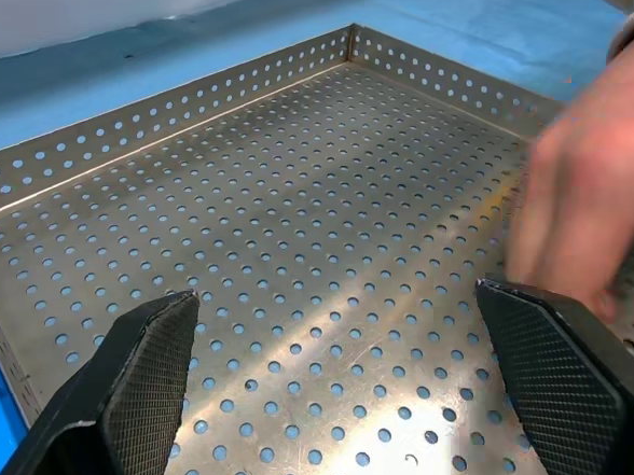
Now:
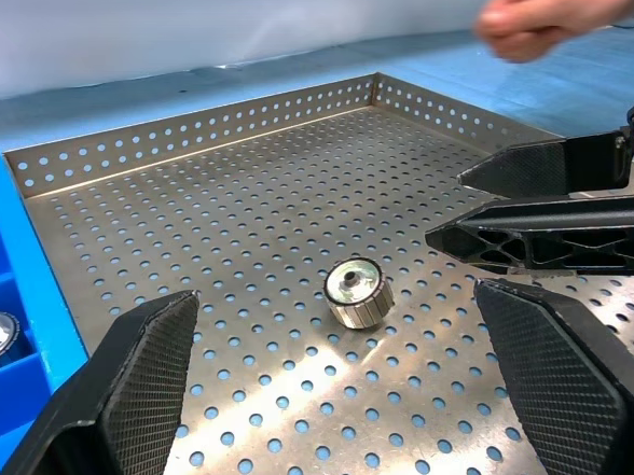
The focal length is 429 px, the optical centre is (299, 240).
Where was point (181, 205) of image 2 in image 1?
[145, 219]
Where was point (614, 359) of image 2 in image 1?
on the gripper
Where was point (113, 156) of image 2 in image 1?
[56, 163]
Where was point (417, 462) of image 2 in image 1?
out of view
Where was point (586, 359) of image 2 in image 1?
on the gripper
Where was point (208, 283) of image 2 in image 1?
hidden
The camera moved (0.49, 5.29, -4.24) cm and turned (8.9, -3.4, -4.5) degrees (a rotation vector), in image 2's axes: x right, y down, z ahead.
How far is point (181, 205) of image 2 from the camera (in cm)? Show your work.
Same point in image 1: (145, 219)
Lens distortion: small
With the camera's turn undone = (145, 219) rotated by (-8.9, 3.4, 4.5) degrees = (172, 275)
Shift in y = 275 − 205 = 70 px
Pixels from centre = 275 − 240 = 35 px
Depth = (focal length × move down − pixels from centre × move ahead) ÷ shift = (429 × 5.29 − 35 × (-4.24)) ÷ 70 = (2269.41 − (-148.4)) ÷ 70 = 2417.81 ÷ 70 = 34.5 cm
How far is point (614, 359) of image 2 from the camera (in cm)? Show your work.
Same point in image 1: it moves with the camera, so can't triangulate
Depth ≈ 6.6 cm
